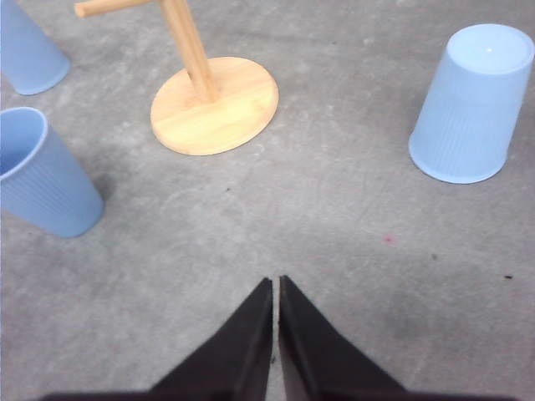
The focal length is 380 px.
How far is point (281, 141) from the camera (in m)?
0.397
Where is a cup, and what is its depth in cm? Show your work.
Position in the image: (460, 141)
Opposite edges: (449, 181), (492, 24)
Span in the image = √((492 - 449)² + (181 - 24)²) = 163 px
Real span ≈ 12.6 cm
Distance from the camera = focal length · real span / span in the image = 380 · 12.6 / 163 = 29.4 cm
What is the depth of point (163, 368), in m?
0.290
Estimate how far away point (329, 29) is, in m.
0.488
